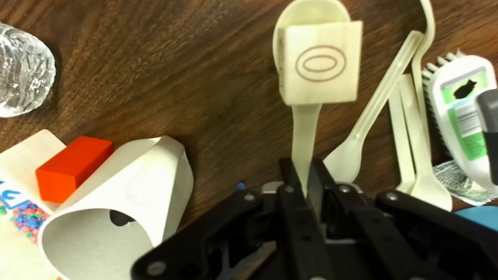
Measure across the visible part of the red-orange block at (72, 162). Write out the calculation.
Real span ≈ 6.4 cm
Opposite edges: (40, 195), (97, 138)
Span in pixels = √((97 − 40)² + (195 − 138)²) = 81 px
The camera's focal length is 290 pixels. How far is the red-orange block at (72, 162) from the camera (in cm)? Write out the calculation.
Depth = focal length × real span ÷ span in pixels = 290 × 6.4 ÷ 81 = 22.9 cm
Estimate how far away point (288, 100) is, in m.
0.136
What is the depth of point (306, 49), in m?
0.123
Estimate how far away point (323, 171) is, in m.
0.149
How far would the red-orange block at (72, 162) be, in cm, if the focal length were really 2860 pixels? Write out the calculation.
Depth = focal length × real span ÷ span in pixels = 2860 × 6.4 ÷ 81 = 226.0 cm
